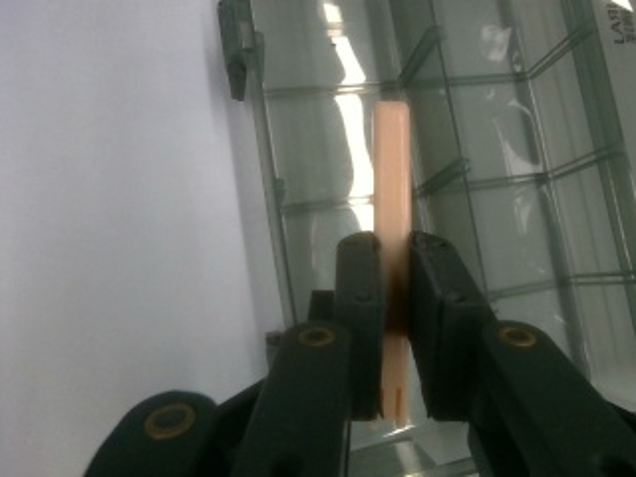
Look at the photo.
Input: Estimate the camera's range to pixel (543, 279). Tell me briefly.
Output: Looks like 18.0 centimetres.
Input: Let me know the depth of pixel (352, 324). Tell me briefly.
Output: Around 7.2 centimetres.
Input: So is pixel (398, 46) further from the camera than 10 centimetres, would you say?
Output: yep
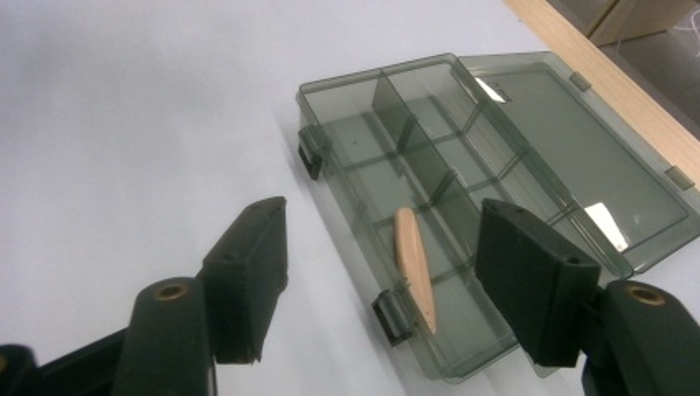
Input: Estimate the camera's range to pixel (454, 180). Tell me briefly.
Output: Looks like 21.8 centimetres.
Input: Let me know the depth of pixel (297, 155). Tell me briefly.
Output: Around 26.0 centimetres.
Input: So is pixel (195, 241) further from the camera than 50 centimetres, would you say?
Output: nope
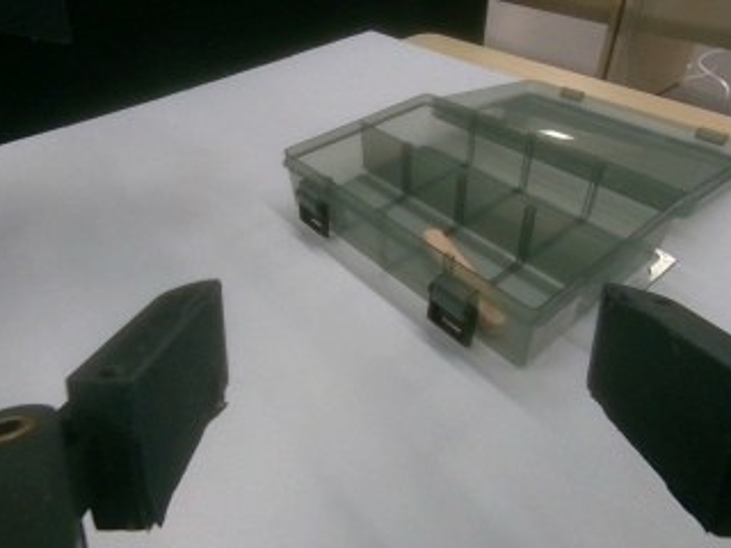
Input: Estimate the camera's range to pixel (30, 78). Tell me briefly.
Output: Looks like 68.2 centimetres.
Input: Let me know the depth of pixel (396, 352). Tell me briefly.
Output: Around 24.3 centimetres.
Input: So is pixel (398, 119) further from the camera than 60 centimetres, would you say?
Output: nope
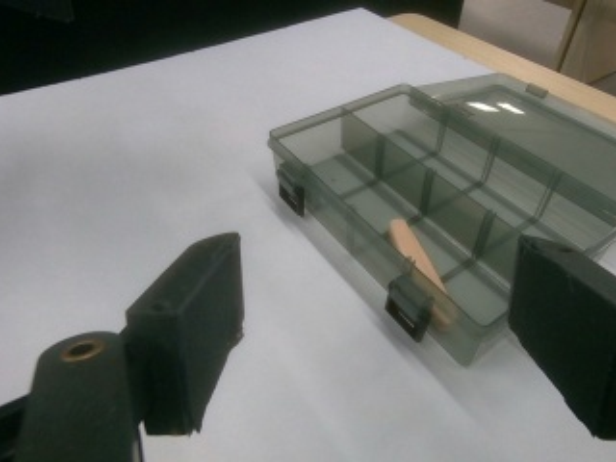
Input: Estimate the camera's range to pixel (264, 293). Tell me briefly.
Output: Looks like 24.9 centimetres.
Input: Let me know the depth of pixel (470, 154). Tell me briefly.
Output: Around 30.6 centimetres.
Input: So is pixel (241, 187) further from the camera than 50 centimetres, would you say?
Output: nope
